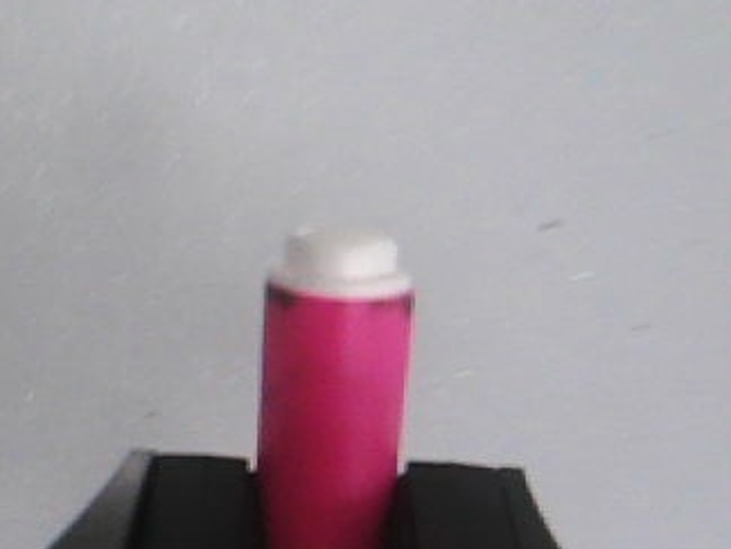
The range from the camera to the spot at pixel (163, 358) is 7.2in.
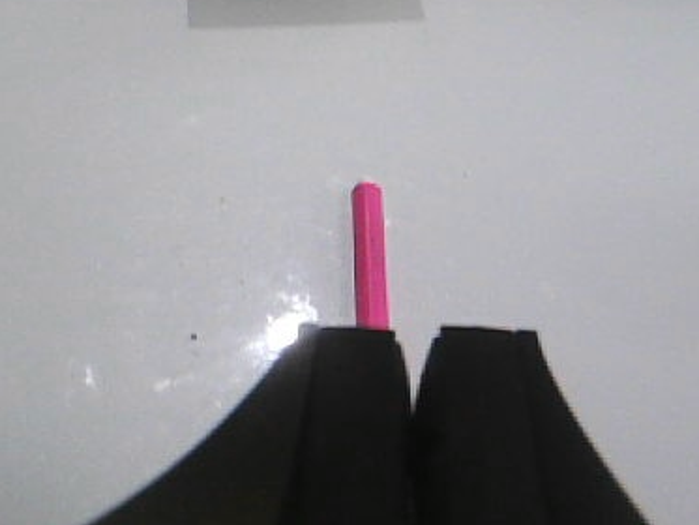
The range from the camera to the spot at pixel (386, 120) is 20.5in.
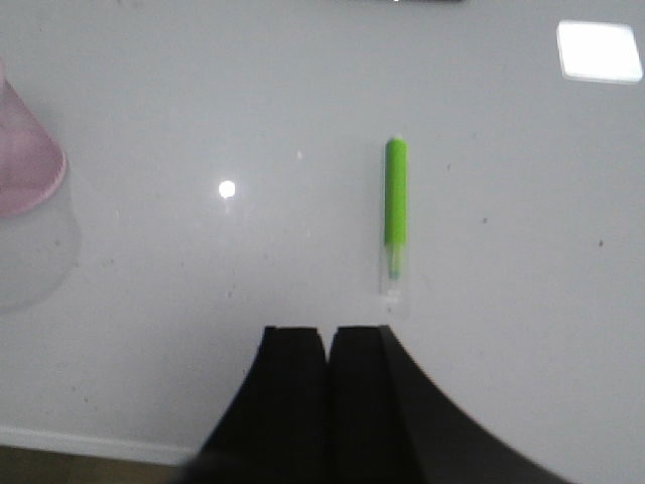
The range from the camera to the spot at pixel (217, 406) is 12.1in.
